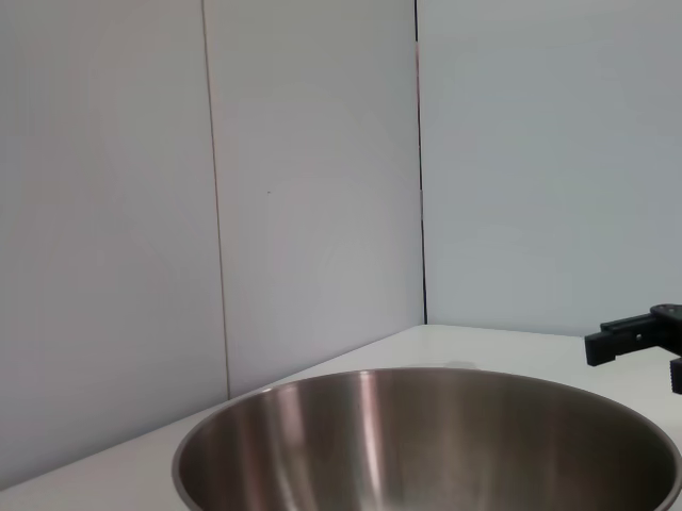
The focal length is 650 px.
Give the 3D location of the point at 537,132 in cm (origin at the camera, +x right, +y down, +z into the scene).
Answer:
(25.9, -16.1, 83.2)

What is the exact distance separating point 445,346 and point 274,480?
48.5cm

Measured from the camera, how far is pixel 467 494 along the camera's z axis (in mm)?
377

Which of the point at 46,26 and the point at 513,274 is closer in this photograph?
the point at 46,26

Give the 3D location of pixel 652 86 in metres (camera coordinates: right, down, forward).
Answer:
(0.362, -0.195, 0.745)

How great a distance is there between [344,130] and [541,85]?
256mm

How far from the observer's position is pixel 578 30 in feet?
2.587

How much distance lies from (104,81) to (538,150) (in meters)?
0.536

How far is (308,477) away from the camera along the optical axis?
1.239 feet

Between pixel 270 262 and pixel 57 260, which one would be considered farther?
pixel 270 262

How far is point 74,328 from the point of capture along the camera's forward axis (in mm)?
529

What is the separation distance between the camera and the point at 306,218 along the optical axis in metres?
0.750

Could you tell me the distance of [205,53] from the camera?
62.8 cm

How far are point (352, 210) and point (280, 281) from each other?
0.509 feet

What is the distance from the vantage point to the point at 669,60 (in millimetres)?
731

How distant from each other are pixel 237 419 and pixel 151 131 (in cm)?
32.0

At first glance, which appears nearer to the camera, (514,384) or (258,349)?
(514,384)

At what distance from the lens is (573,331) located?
830mm

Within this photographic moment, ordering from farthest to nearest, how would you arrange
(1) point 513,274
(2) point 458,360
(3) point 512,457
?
(1) point 513,274 > (2) point 458,360 > (3) point 512,457

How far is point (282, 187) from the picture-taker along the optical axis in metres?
0.718

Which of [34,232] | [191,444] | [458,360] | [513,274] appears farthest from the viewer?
[513,274]

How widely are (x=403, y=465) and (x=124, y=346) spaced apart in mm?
286

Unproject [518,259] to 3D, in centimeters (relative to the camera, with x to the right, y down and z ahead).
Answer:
(24.5, 0.1, 86.6)
